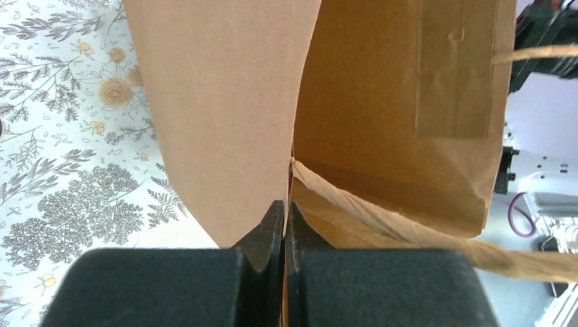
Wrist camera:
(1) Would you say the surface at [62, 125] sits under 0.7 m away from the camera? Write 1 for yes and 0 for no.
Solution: 1
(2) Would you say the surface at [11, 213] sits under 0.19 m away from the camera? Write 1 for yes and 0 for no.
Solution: 0
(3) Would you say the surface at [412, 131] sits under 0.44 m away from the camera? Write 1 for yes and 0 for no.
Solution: 1
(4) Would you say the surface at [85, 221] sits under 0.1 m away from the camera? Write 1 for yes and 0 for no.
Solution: 0
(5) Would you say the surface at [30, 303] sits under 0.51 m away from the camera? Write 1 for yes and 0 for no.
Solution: 1
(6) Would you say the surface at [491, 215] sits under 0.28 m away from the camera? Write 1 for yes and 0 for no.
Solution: 0
